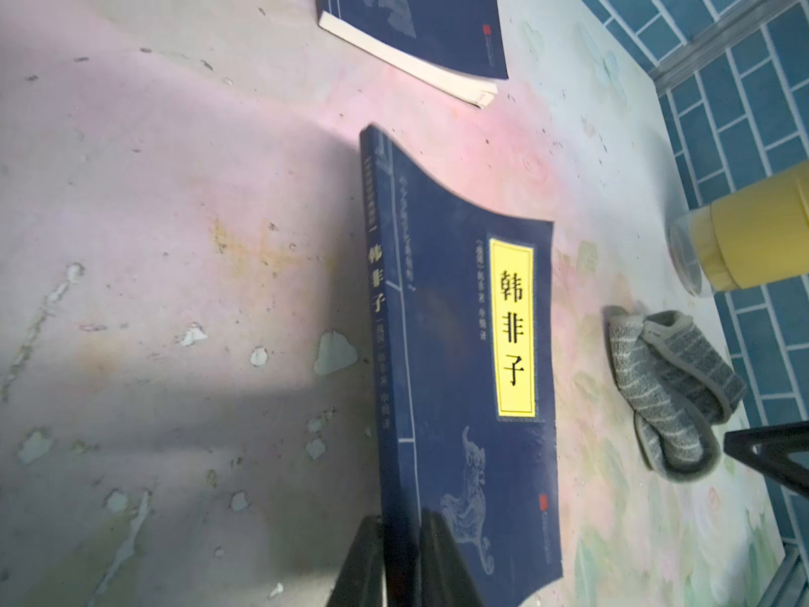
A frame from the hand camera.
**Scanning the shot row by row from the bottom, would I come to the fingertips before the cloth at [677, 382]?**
Yes.

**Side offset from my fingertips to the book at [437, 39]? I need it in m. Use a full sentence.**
The lateral offset of the book at [437, 39] from the gripper fingertips is 0.023 meters to the right.

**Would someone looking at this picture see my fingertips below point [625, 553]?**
No.

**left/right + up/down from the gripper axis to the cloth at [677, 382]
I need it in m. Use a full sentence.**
The gripper should go 0.232 meters to the right and 0.082 meters down.

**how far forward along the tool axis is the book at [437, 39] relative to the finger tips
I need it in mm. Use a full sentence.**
Looking down the gripper's axis, the fingertips are behind the book at [437, 39] by 209 millimeters.

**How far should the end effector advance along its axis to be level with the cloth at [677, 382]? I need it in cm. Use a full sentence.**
The remaining forward travel before the fingers are even with the cloth at [677, 382] is 17.2 centimeters.

